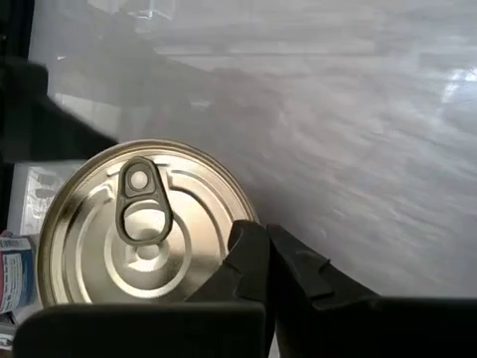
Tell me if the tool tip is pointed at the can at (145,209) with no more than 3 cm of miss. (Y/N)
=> N
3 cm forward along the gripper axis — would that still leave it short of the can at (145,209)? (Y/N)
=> N
